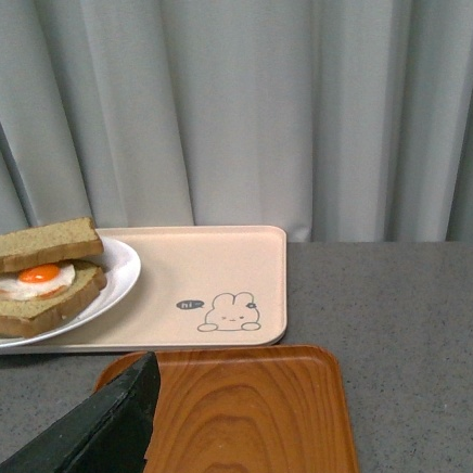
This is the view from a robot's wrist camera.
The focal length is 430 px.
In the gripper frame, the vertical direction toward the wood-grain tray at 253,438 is down.
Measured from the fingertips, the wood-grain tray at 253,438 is 0.28 meters away.
